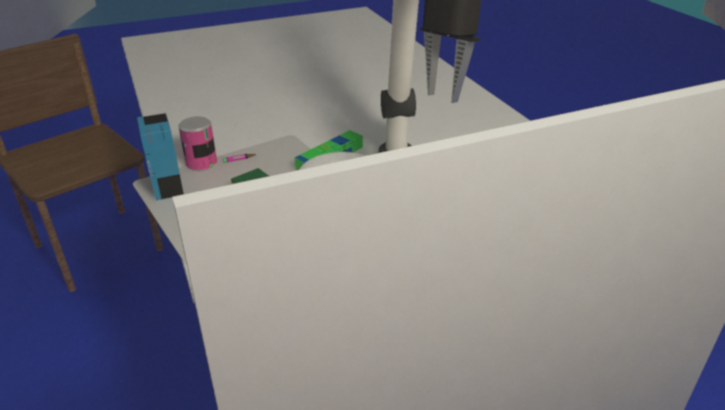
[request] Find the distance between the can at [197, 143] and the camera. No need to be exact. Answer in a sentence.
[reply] I'd estimate 139 centimeters.
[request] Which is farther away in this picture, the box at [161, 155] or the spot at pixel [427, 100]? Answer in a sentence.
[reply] I'd go with the spot at pixel [427, 100].
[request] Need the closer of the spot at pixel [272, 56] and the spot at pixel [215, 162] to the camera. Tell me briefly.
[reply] Should be the spot at pixel [215, 162].
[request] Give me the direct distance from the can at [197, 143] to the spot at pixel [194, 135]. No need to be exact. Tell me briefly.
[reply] Around 2 centimeters, point to point.
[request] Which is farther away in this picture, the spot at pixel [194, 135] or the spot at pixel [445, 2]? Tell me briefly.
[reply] Looks like the spot at pixel [194, 135].
